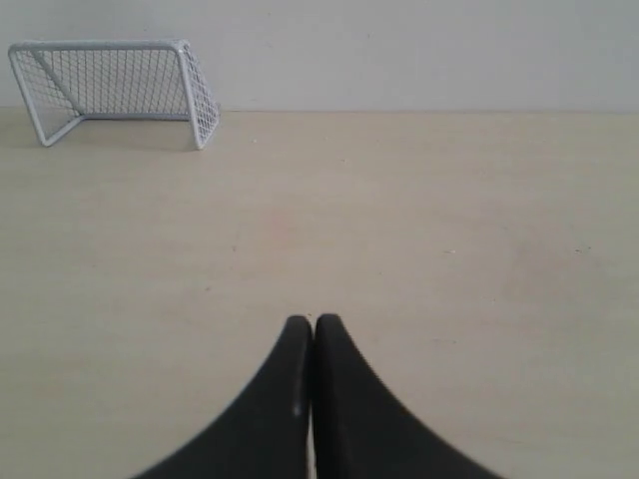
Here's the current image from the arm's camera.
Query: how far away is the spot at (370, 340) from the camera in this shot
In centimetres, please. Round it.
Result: Roughly 34 centimetres.
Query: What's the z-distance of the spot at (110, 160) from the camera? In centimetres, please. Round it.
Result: Roughly 57 centimetres.
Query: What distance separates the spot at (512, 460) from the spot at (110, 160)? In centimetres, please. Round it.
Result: Roughly 50 centimetres.
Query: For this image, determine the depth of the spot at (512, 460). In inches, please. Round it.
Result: Roughly 11 inches.
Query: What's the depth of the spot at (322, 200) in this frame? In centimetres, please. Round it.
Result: Roughly 49 centimetres.
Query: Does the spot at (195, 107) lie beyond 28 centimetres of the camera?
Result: Yes.
